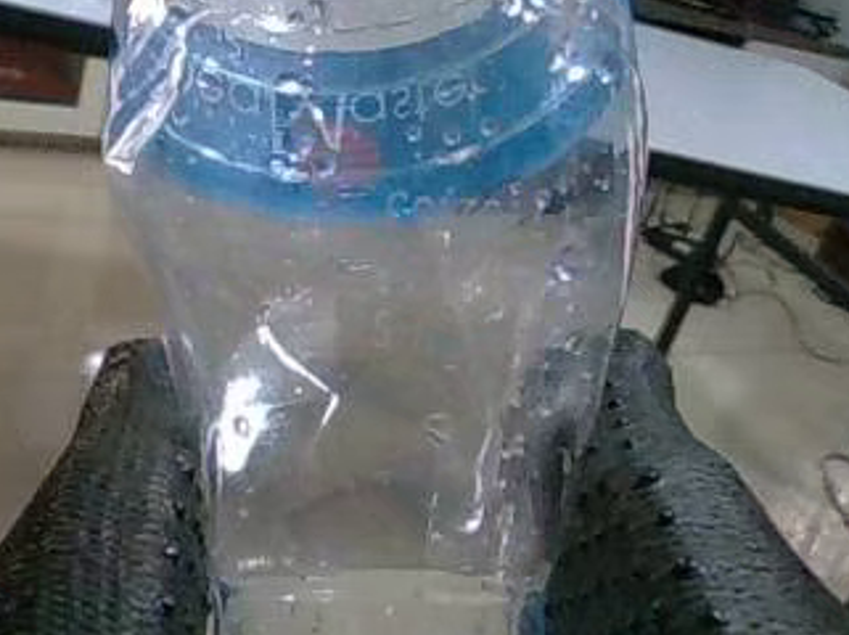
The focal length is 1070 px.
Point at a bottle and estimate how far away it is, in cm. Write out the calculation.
Pixel: (376, 130)
Edge pixels: (167, 317), (617, 317)
Size in pixels = 617 - 167 = 450 px
Actual size ~ 3.6 cm
Depth = focal length * actual size / size in pixels = 1070 * 3.6 / 450 = 8.6 cm
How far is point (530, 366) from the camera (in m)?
0.08
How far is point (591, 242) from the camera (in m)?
0.08
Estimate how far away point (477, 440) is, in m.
0.08
